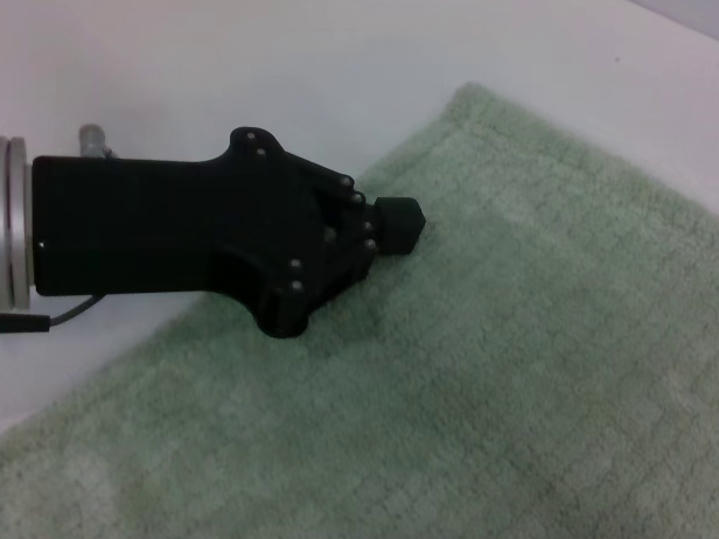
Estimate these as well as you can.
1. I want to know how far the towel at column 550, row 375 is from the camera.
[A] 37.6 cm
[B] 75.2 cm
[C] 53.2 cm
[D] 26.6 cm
D
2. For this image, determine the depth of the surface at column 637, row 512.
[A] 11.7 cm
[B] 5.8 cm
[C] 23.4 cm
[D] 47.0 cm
C
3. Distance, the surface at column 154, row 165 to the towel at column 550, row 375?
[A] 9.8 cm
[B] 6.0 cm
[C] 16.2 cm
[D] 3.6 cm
C
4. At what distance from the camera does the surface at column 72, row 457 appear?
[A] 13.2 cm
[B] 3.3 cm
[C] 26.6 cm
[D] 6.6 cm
C
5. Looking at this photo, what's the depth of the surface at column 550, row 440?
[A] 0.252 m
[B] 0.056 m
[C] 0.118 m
A
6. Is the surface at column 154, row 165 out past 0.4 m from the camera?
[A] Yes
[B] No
B
